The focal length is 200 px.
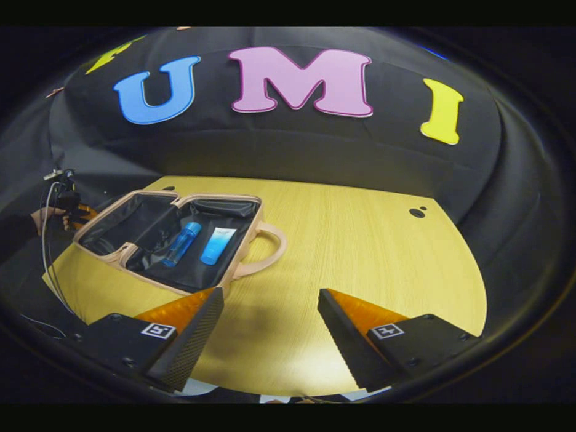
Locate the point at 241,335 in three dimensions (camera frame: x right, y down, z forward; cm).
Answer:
(-6.8, 21.6, 25.2)

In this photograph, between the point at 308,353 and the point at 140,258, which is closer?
the point at 308,353

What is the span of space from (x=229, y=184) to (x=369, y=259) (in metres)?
0.504

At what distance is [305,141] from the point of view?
0.530 meters

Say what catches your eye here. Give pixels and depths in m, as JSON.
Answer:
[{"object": "yellow table", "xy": [364, 253], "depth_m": 0.416}, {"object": "blue tube", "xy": [218, 245], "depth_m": 0.391}, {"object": "beige suitcase", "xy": [118, 255], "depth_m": 0.275}, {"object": "blue bottle", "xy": [181, 244], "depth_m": 0.382}]

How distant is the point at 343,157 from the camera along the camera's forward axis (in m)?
0.561

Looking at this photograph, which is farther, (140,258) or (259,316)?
(140,258)

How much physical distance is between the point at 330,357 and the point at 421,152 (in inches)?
25.69

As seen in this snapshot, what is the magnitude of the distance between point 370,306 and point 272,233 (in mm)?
316

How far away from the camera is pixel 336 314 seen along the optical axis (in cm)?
10.7

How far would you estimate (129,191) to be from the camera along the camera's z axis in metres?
0.630

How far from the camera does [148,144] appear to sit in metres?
0.523

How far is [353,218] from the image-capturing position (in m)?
0.524

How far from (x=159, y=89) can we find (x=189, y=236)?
0.522 meters

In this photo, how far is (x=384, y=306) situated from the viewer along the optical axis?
0.987 ft

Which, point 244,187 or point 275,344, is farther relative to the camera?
point 244,187

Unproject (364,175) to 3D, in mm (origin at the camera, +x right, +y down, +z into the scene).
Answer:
(253, -150, 604)

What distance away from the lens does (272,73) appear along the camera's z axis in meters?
0.377
